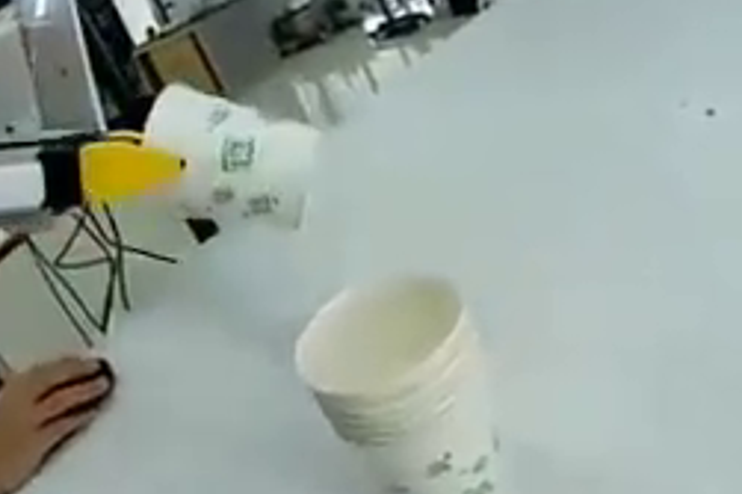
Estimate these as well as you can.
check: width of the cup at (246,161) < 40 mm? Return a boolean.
False

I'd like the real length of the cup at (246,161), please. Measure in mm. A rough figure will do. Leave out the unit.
86

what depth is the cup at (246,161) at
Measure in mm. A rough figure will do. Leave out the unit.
293

